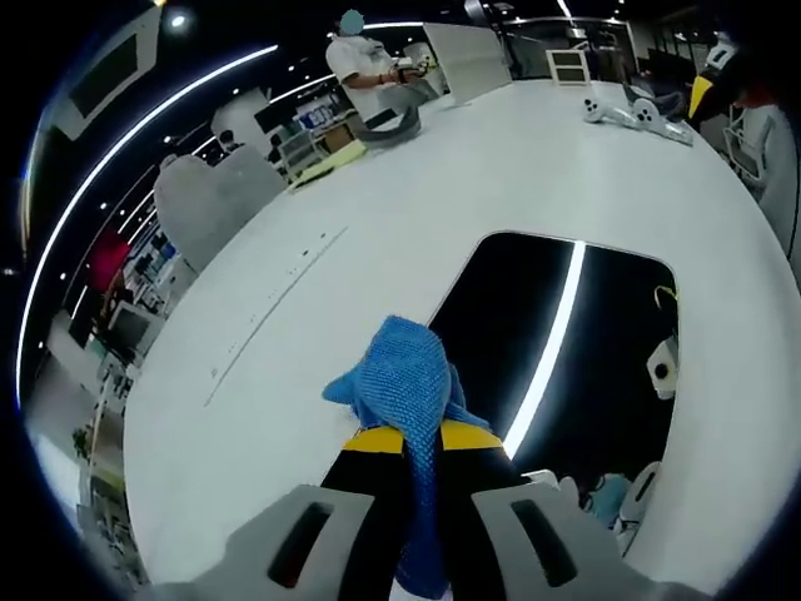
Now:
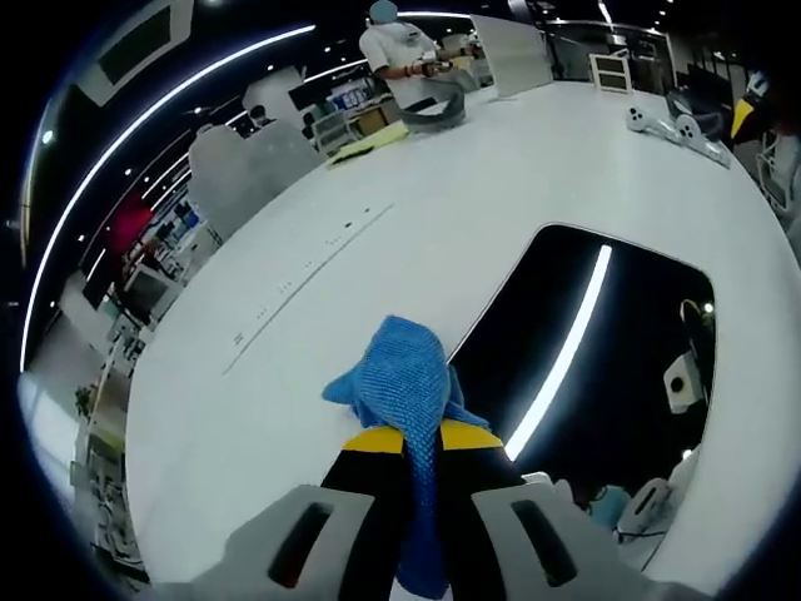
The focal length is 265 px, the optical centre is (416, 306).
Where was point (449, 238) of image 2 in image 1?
[401, 257]
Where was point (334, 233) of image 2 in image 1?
[294, 262]
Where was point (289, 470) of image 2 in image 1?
[267, 494]
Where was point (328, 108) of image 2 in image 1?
[294, 128]
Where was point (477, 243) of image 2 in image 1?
[427, 260]
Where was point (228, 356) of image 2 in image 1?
[207, 389]
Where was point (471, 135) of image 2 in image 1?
[428, 146]
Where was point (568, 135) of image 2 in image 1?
[524, 136]
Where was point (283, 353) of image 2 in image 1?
[254, 384]
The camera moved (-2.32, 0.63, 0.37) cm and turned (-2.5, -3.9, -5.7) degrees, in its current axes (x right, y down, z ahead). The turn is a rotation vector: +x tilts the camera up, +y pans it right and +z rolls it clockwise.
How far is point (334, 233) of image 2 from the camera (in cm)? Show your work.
In image 1: (294, 262)
Lens distortion: too large to triangulate
Estimated depth ≈ 33.3 cm
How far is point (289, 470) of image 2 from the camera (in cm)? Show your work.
In image 1: (267, 494)
Lens distortion: too large to triangulate
Estimated depth ≈ 14.2 cm
